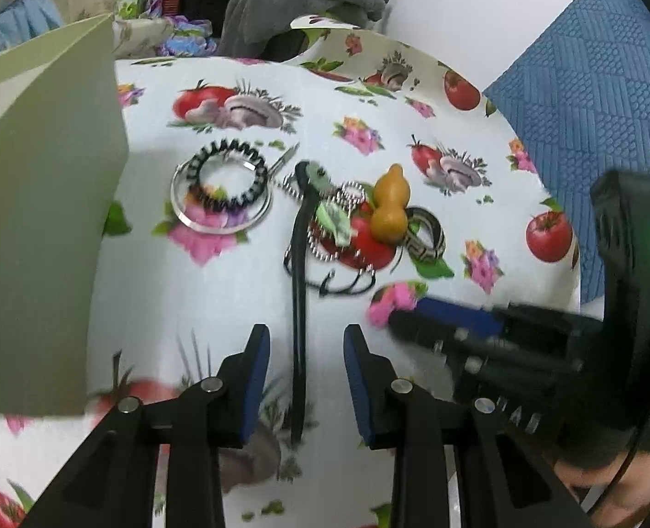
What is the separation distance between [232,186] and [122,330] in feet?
0.37

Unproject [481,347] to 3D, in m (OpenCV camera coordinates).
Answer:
(0.069, 0.036, 0.107)

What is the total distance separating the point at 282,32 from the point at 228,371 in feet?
2.25

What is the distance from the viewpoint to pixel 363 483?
5.31 inches

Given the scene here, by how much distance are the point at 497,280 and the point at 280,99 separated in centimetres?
27.6

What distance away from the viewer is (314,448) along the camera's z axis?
0.13 metres

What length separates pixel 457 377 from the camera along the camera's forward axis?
0.10 metres

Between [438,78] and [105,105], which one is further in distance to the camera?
[438,78]

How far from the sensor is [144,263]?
13.4cm

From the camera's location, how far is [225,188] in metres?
0.17

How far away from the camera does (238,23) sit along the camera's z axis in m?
0.51

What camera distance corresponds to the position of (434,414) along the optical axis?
0.220 feet

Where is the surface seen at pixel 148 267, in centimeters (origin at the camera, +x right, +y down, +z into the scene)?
(-9.6, 0.2, 13.4)

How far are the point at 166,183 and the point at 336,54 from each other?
1.680 ft

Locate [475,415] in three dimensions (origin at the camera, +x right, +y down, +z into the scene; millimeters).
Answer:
(45, 44, 65)

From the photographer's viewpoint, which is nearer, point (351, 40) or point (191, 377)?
point (191, 377)

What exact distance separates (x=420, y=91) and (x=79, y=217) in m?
0.47

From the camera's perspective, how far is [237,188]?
0.578 feet

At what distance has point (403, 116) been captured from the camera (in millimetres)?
310

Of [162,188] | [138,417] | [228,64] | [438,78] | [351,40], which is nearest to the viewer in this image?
[138,417]

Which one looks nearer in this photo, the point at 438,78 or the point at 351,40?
the point at 438,78

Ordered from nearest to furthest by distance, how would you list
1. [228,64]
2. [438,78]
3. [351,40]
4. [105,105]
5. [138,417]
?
[138,417], [105,105], [228,64], [438,78], [351,40]

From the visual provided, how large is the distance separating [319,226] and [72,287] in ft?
0.49
